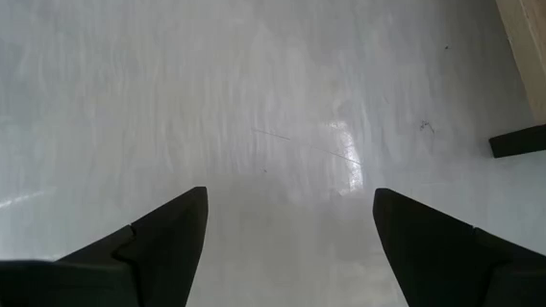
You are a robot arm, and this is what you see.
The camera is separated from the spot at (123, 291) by 2 inches.
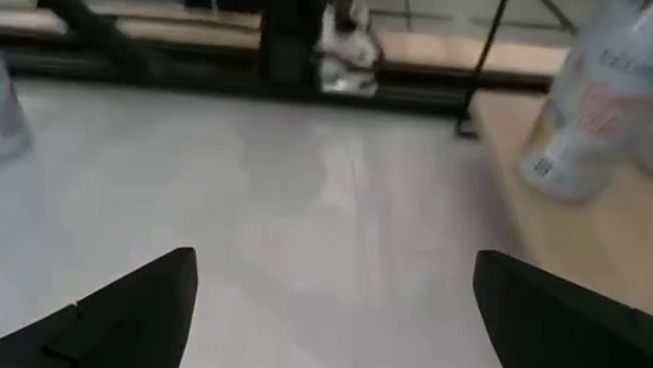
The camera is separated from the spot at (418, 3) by 105 inches.
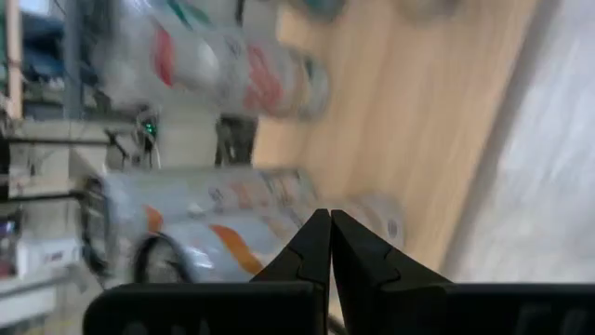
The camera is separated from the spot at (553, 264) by 7 inches.
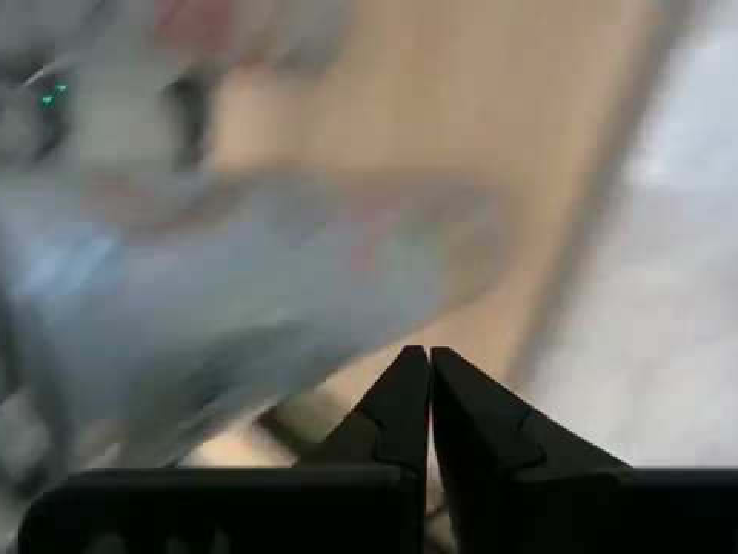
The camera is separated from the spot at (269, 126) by 9 inches.
